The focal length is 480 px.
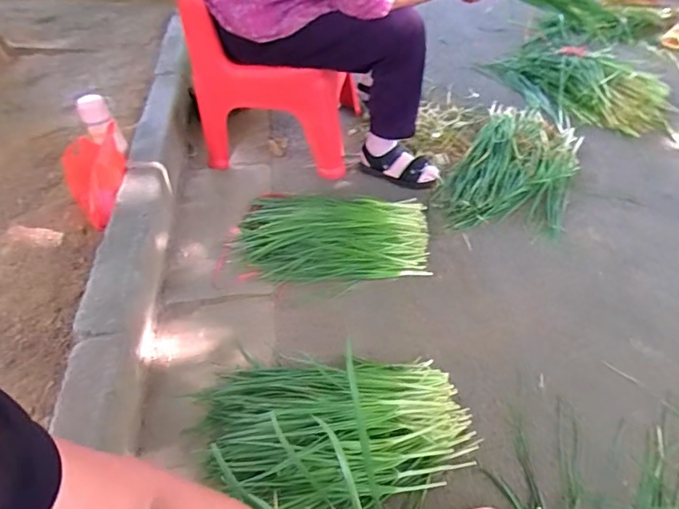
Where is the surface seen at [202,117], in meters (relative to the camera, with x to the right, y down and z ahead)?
(-0.419, -0.421, 1.508)

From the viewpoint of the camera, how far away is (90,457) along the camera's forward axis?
12.25 inches

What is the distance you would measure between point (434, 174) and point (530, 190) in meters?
0.26

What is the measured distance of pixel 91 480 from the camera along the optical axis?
0.985ft

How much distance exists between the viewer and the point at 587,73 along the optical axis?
1.53m

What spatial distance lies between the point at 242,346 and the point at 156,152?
659mm

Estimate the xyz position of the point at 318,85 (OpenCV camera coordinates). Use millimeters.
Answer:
(-52, -425, 1218)

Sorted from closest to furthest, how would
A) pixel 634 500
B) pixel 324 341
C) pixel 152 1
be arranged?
pixel 634 500 → pixel 324 341 → pixel 152 1

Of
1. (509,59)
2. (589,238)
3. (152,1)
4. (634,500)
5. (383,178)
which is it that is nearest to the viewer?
(634,500)

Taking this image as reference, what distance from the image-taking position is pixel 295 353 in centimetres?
99.1

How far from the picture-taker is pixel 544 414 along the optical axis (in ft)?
2.89

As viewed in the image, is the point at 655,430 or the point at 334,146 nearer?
the point at 655,430

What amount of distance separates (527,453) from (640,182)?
2.782ft

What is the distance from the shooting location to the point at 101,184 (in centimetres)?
122.3

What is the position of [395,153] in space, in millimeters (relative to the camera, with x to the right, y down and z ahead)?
(153, -273, 1298)

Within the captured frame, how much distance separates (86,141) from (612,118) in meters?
1.51

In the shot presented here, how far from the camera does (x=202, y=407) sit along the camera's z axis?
946 mm

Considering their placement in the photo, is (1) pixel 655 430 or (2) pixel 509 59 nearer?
(1) pixel 655 430

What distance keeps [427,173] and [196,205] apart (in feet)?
2.10

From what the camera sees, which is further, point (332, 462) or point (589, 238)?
point (589, 238)

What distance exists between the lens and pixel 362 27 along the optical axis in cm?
103.3

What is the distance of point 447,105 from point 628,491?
119.1 centimetres

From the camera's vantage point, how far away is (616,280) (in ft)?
3.49
